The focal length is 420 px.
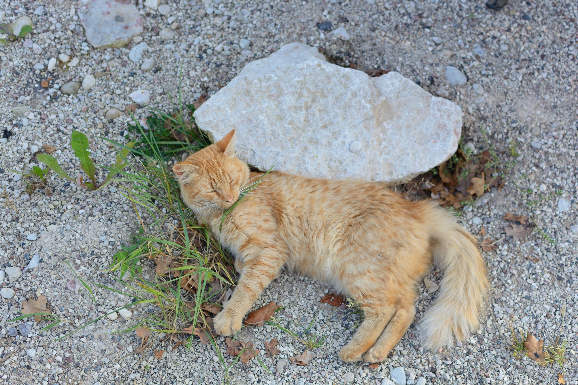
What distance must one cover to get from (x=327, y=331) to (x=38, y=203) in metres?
2.67

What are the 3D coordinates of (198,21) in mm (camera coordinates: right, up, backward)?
(-957, 1810, -4488)

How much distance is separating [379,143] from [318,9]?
174 cm

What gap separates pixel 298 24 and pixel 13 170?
9.98 ft

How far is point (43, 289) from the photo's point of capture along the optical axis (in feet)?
10.8

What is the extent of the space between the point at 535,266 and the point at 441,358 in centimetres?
121

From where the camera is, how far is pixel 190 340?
10.5 feet

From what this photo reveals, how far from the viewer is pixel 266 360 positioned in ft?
10.8

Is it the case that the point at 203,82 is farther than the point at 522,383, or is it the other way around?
the point at 203,82

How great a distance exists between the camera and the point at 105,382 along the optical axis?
308cm

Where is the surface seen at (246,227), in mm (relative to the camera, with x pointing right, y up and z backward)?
(-350, -291, -3496)

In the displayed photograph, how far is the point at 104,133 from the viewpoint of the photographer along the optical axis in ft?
13.2

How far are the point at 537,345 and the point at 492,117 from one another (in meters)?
2.11

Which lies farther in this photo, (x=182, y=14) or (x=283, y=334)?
(x=182, y=14)

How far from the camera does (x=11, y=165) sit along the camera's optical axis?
12.3 feet

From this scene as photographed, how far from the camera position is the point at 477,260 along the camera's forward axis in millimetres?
3502

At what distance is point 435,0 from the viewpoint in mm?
4582

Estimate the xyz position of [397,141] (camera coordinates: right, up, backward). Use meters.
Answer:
(0.98, 0.46, -3.82)

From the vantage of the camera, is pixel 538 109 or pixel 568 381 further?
pixel 538 109

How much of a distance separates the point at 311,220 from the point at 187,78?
6.46 feet

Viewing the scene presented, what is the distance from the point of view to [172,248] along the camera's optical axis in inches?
140
